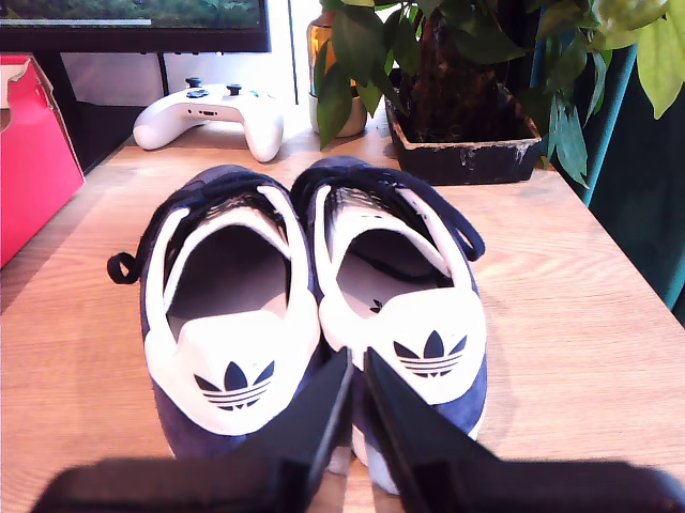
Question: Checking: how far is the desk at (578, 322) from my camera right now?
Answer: roughly 0.310 m

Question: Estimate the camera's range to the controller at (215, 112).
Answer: roughly 0.504 m

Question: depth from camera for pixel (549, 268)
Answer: roughly 0.353 m

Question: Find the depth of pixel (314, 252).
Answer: roughly 0.245 m

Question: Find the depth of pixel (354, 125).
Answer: roughly 0.534 m

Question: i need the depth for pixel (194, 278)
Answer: roughly 0.239 m

